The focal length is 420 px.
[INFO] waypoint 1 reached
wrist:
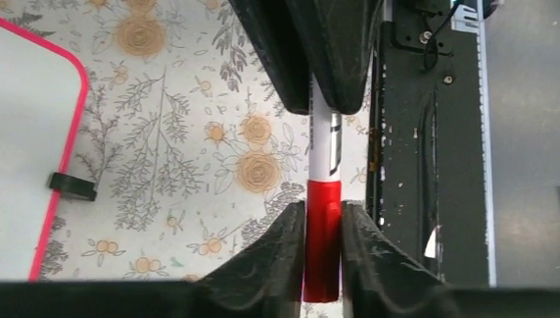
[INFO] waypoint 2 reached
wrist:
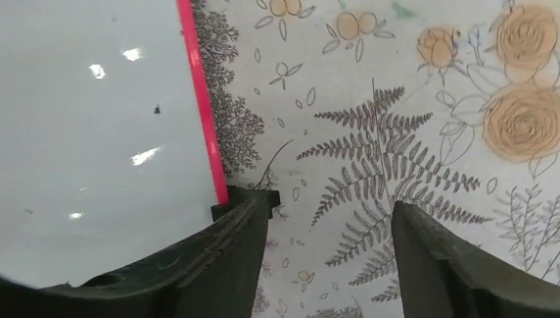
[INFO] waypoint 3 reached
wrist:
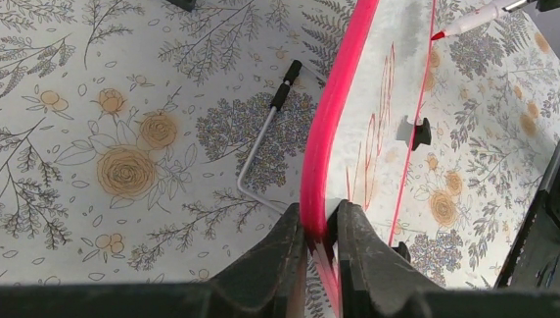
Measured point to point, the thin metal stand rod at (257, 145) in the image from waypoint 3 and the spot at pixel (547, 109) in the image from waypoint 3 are 21.0 inches apart.
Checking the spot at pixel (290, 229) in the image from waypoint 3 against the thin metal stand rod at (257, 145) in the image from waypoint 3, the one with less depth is the spot at pixel (290, 229) in the image from waypoint 3.
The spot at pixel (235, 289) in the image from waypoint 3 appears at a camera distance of 2.9 inches.
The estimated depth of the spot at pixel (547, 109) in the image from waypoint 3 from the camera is 25.1 inches.
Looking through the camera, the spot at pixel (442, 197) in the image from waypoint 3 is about 18.1 inches away.
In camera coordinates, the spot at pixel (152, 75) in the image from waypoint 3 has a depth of 13.9 inches.
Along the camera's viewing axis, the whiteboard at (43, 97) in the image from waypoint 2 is 7.3 inches out.
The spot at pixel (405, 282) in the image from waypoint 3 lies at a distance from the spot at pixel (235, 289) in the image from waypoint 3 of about 1.2 inches.
